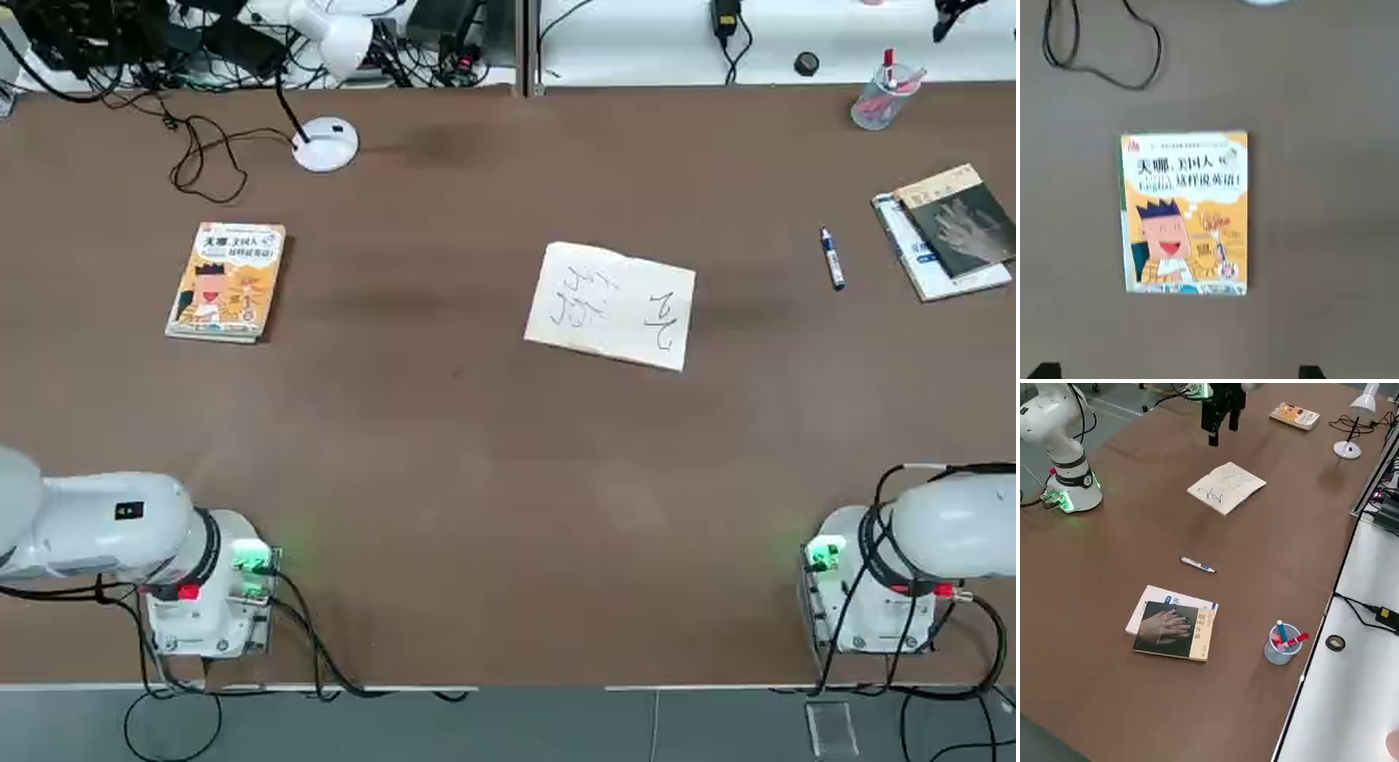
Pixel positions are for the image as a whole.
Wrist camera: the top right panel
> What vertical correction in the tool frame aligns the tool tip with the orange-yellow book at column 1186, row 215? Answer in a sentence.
On the wrist cam picture, the orange-yellow book at column 1186, row 215 is away from where the fingers aim, vertically, by 1.2 in up.
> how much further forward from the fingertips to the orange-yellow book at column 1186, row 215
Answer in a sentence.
The forward offset of the orange-yellow book at column 1186, row 215 from the gripper's fingertips along the gripper's axis is 17.3 in.
